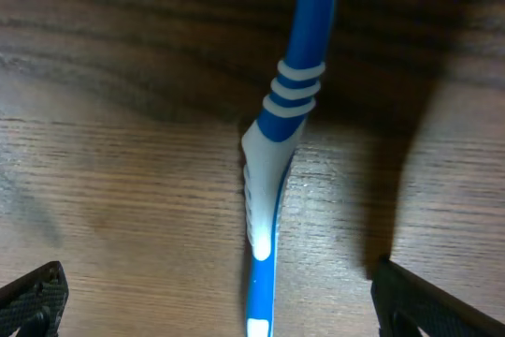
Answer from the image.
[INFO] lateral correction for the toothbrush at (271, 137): right
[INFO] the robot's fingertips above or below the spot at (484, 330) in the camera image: above
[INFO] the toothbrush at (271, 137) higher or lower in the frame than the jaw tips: higher
